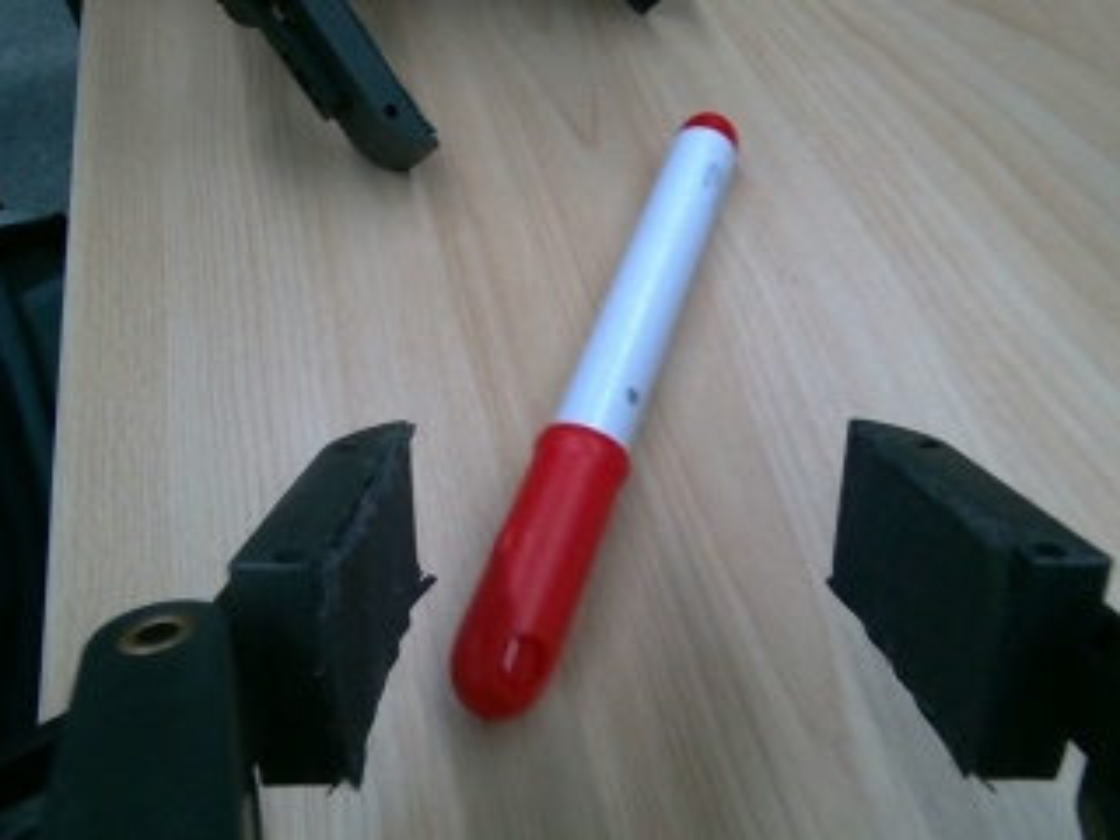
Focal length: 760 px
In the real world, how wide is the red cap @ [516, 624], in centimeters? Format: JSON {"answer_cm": 1.5}
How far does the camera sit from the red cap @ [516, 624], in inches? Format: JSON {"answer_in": 4.5}
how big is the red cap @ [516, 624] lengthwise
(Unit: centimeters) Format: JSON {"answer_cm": 4.8}
